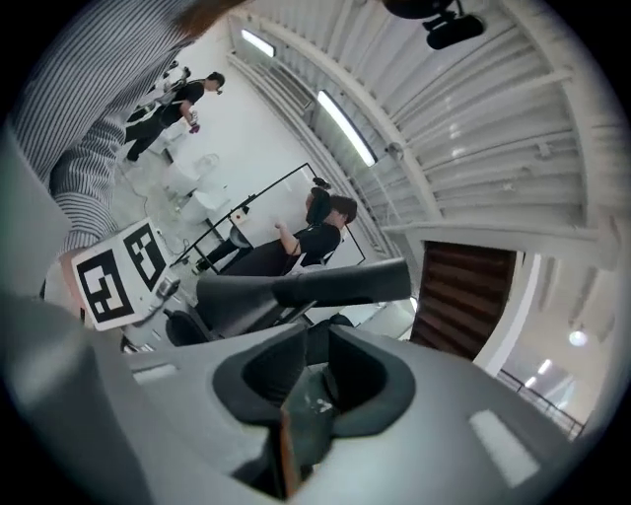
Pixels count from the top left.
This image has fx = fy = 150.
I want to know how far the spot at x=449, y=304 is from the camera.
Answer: 1.69 metres.
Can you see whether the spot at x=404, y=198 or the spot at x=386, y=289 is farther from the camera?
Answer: The spot at x=404, y=198.
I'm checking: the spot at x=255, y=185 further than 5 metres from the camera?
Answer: No.
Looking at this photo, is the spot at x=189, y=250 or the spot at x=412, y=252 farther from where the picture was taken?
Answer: The spot at x=412, y=252.
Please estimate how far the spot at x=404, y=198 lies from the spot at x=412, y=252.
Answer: 0.98 metres.
